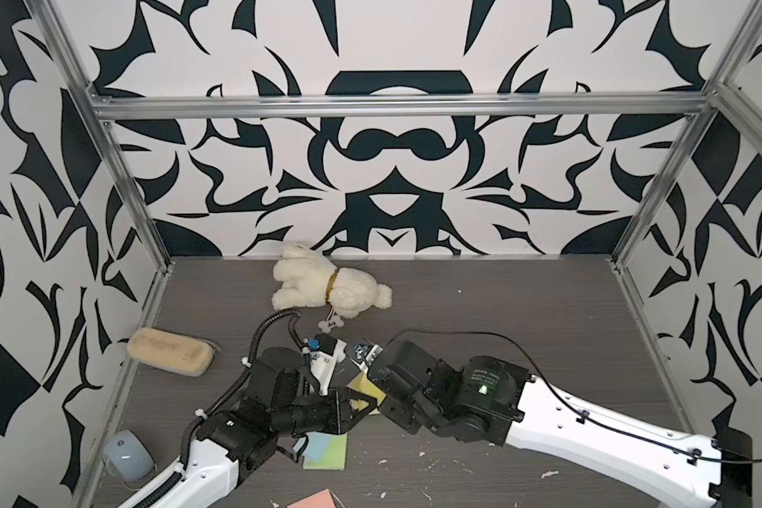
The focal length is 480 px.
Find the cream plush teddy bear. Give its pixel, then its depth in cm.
(303, 276), 105.3 cm
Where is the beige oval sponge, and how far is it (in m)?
(186, 354), 0.990 m
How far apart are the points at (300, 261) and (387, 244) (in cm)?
27.0
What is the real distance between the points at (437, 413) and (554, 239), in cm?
86.4
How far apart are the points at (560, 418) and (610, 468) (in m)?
0.065
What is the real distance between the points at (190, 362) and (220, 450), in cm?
47.5
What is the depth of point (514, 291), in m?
1.182
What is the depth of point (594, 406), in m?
0.475
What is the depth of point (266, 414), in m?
0.615
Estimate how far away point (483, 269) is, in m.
1.242
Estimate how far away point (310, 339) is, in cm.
72.5
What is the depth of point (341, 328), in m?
1.084
